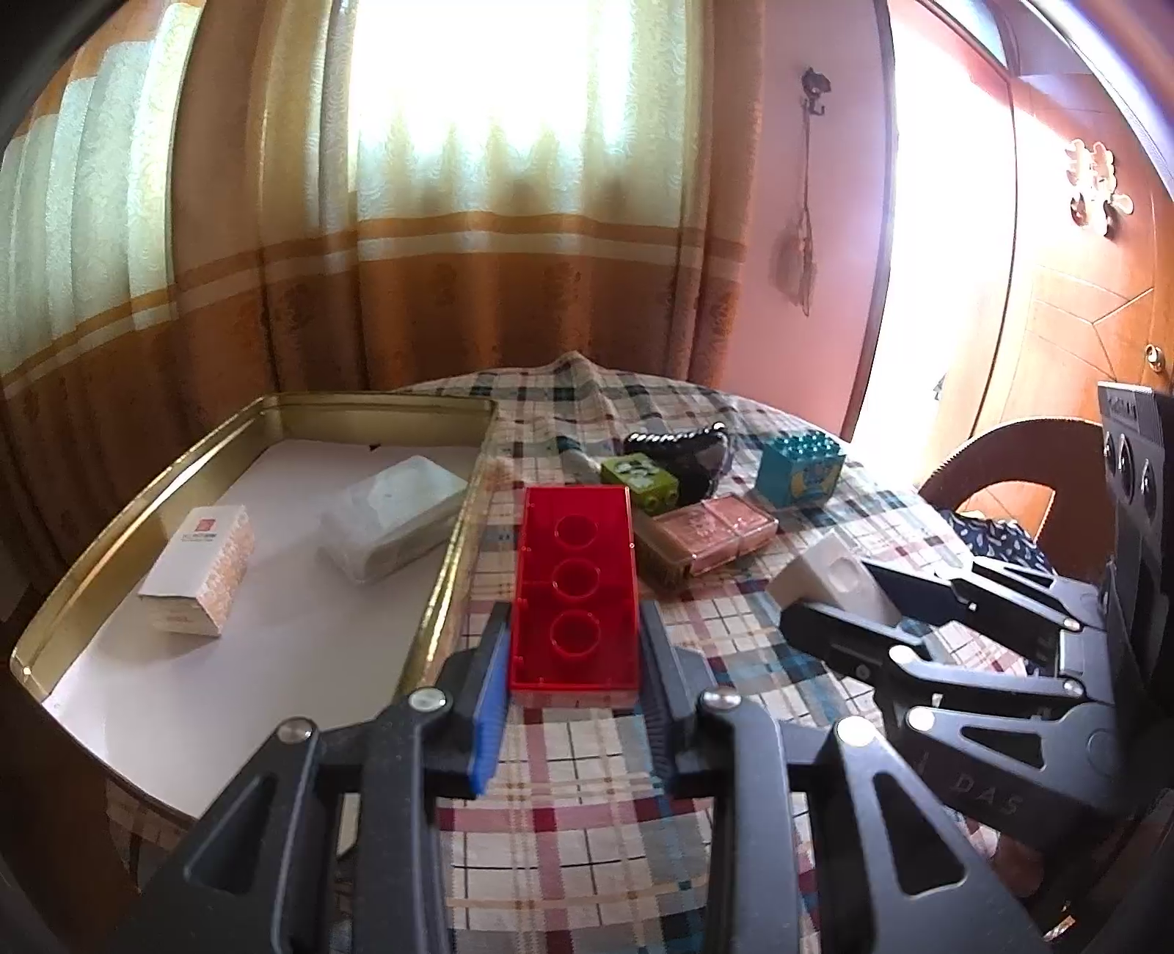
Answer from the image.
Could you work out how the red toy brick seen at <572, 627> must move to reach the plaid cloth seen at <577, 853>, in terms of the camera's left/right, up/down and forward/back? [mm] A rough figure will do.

right 1; down 82; forward 4

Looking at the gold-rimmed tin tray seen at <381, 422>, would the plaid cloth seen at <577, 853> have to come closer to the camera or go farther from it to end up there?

farther

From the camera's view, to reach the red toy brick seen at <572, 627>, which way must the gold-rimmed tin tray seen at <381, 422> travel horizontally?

right

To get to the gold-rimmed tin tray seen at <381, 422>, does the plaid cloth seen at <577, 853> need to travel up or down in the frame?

up

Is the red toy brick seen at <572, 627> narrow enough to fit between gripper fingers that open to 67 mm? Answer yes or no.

Yes

